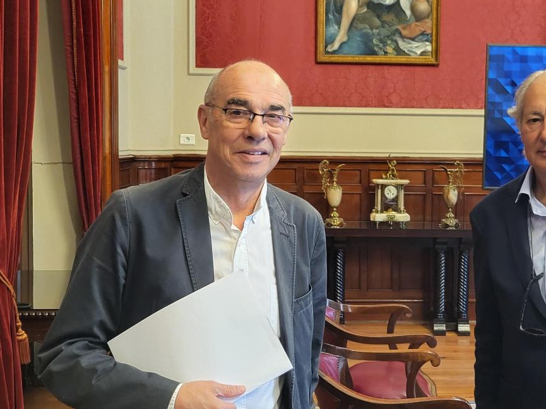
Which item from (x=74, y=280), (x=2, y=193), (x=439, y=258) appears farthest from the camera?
(x=439, y=258)

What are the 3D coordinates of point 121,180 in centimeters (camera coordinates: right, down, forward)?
(-99, -16, 527)

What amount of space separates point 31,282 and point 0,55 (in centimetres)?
156

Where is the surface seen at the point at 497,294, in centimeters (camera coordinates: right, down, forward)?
(49, 20, 164)

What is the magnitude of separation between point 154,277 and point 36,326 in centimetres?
246

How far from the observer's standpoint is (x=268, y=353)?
1.37 meters

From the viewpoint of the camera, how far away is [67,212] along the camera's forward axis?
182 inches

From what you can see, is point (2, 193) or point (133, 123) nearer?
point (2, 193)

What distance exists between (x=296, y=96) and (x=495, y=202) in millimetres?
4318

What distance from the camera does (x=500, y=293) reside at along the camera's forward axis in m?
1.62

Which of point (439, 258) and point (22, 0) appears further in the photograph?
point (439, 258)

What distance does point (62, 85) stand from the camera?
4.52m

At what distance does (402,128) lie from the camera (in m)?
5.89

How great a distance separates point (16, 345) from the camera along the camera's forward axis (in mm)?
3269

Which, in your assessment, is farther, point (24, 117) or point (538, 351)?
point (24, 117)

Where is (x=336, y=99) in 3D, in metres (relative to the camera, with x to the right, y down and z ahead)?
(0.50, -0.82, 5.93)

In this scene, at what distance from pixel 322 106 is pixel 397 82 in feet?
2.00

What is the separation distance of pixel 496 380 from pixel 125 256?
2.91 feet

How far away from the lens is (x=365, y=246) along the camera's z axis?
592 centimetres

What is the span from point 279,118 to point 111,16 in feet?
12.3

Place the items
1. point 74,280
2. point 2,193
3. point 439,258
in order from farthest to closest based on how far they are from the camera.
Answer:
point 439,258 > point 2,193 > point 74,280

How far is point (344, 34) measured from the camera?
5.84 meters

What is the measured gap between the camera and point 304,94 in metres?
5.95
